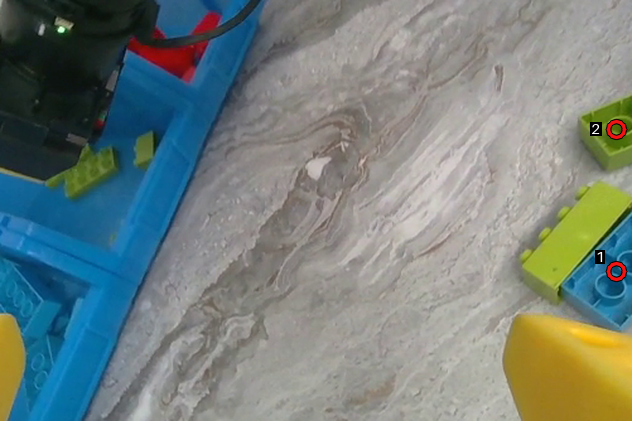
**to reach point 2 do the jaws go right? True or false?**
True

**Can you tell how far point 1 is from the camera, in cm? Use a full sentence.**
The z-distance from the camera to point 1 is 24.7 centimeters.

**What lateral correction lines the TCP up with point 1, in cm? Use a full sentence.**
The lateral shift required before the jaws line up with point 1 is 18.0 centimeters right.

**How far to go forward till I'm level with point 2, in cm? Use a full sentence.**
The forward distance from the fingertips along the gripper's axis to point 2 is 20.1 centimeters.

